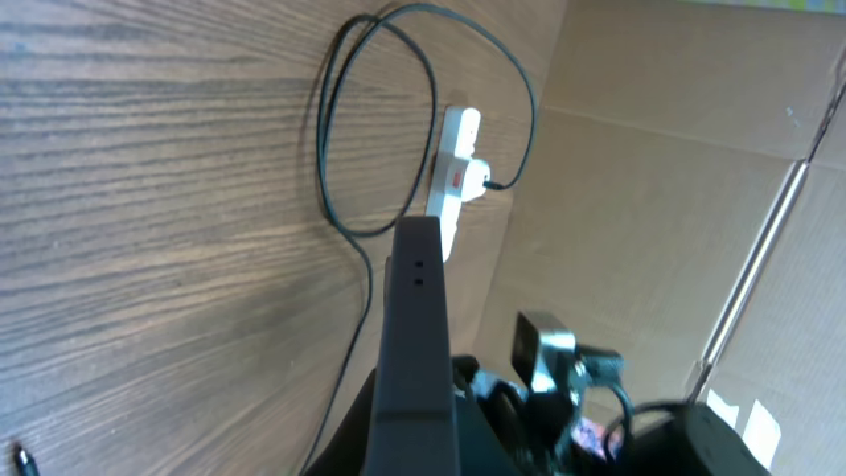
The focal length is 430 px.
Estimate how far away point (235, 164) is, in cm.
28.1
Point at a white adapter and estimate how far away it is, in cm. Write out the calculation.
Position in the image: (463, 172)
Edge pixels: (433, 179), (485, 189)
Apparent span = √((485 − 433)² + (189 − 179)²) = 53 px
Actual span ≈ 6.5 cm
Depth = focal length × actual span / apparent span = 430 × 6.5 / 53 = 52.7 cm
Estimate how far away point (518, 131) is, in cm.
78.9
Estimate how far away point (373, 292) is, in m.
0.501
